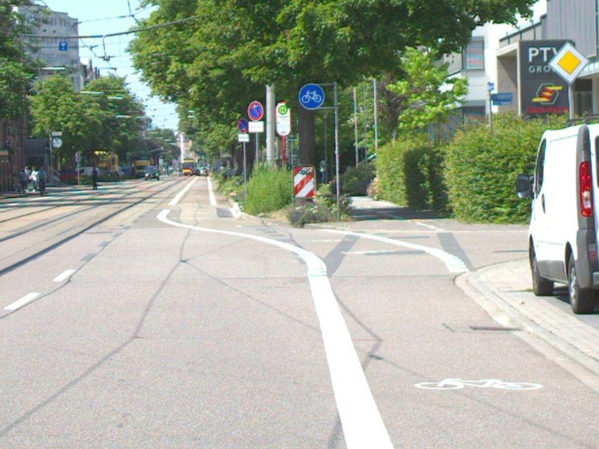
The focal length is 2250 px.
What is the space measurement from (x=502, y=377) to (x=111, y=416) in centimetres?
394

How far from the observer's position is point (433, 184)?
64433mm

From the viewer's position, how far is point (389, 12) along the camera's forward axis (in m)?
53.2

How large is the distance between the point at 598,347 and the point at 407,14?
1378 inches

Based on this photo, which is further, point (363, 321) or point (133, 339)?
point (363, 321)

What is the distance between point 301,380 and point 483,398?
1.75m

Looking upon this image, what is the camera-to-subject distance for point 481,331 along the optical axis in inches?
849

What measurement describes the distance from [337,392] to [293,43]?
4226 centimetres

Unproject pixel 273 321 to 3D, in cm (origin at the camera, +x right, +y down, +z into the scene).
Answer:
(-26, 96, 2253)

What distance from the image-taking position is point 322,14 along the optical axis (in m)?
52.1

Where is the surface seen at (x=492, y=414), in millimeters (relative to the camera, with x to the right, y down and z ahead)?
(1218, 1189, 14228)

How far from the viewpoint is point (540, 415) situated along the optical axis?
1422 cm

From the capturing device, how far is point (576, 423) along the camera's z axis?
1379 cm

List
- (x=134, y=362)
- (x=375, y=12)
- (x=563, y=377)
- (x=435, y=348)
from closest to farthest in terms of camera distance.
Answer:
(x=563, y=377), (x=134, y=362), (x=435, y=348), (x=375, y=12)

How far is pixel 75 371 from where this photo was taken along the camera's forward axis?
17.2 metres

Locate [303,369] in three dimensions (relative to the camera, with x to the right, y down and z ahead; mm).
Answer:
(27, 1120, 17456)

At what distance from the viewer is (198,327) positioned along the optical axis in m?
21.6

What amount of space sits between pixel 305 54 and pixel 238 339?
3357 cm

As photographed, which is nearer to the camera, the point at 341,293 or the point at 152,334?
the point at 152,334

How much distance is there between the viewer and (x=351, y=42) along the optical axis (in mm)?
52104

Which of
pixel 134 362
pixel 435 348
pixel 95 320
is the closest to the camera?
pixel 134 362

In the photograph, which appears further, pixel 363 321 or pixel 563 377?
pixel 363 321

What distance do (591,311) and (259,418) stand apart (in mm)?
10127
